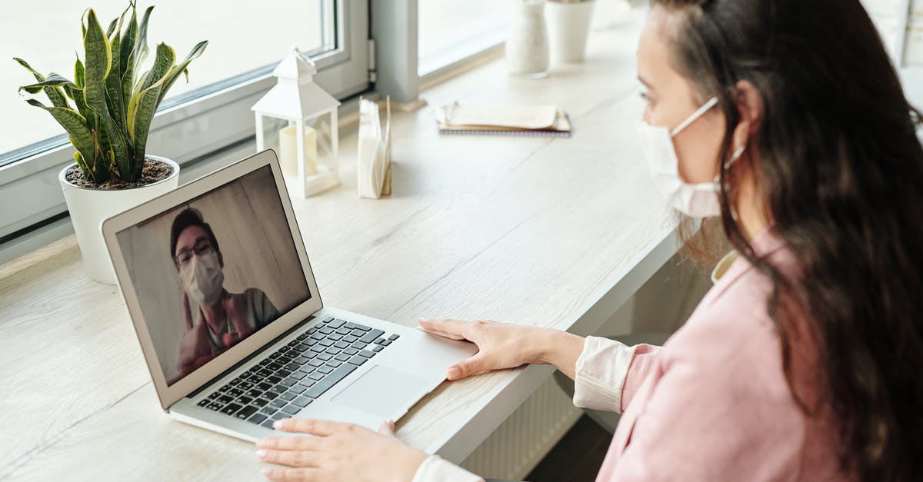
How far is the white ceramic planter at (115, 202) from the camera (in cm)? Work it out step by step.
Endpoints: (174, 161), (91, 279)
Real span ~ 18.7 cm
Span in pixels = sqrt((174 - 91)**2 + (279 - 161)**2) = 144 px
Focal length ~ 960 px
Distance = focal length * real span / span in pixels = 960 * 18.7 / 144 = 124.7 cm
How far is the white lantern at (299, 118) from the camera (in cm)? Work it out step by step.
Endpoints: (296, 48), (296, 198)
Real span ~ 25.1 cm
Span in pixels = 198 - 48 = 150 px
Distance = focal length * real span / span in pixels = 960 * 25.1 / 150 = 160.6 cm
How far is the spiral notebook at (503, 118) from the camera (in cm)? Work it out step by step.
Endpoints: (436, 116), (569, 121)
Real span ~ 27.3 cm
Span in pixels = sqrt((569 - 436)**2 + (121 - 116)**2) = 133 px
Distance = focal length * real span / span in pixels = 960 * 27.3 / 133 = 197.1 cm
